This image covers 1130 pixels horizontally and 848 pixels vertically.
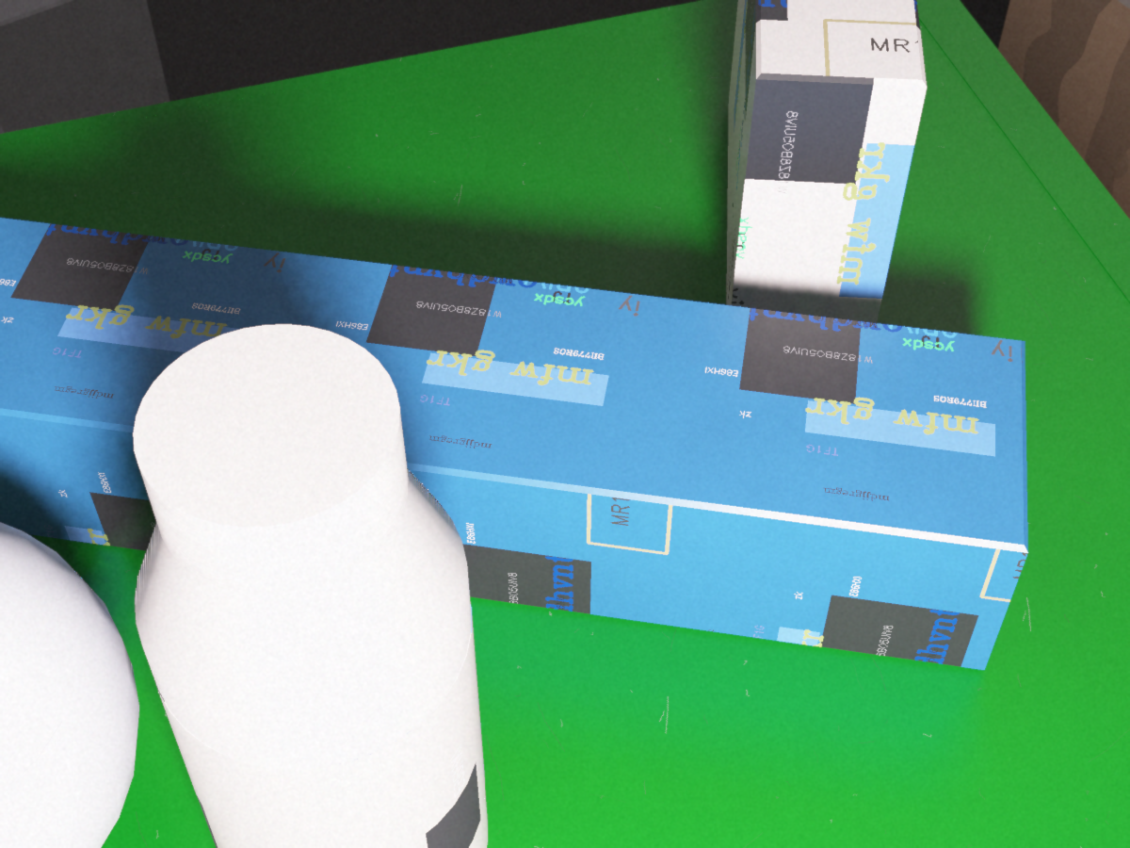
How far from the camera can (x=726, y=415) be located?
0.901 ft

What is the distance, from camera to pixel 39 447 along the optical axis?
28.1 cm

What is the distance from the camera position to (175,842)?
265 mm

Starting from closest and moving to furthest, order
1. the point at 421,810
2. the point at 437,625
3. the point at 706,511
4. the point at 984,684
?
the point at 437,625 → the point at 421,810 → the point at 706,511 → the point at 984,684

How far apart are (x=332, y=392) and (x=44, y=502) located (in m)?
0.127

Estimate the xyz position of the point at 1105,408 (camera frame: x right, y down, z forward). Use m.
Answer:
(0.107, -0.003, 0.324)

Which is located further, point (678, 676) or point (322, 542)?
point (678, 676)

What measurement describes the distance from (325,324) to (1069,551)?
142mm

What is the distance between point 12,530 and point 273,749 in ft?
0.214

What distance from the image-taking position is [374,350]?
0.284m

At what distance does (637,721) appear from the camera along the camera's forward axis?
0.279m

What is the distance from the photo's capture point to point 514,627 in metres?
0.291

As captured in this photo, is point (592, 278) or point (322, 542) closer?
point (322, 542)

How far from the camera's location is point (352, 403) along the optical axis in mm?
187

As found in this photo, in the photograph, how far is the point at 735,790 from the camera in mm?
271

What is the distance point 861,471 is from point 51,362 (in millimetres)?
139

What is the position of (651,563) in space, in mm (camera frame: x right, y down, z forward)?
(15, 24, 277)
